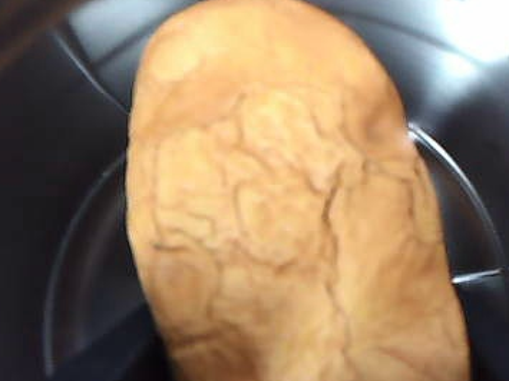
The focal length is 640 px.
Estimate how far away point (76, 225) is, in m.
0.16
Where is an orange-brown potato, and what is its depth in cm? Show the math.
Position in the image: (283, 249)
Endpoints: (142, 286), (440, 220)
Size in pixels = sqrt((440 - 142)**2 + (286 - 220)**2) = 305 px
Real size ~ 5.0 cm
Distance from the camera = focal length * real size / size in pixels = 640 * 5.0 / 305 = 10.5 cm
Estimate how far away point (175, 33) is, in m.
0.12
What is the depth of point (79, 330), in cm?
15.3
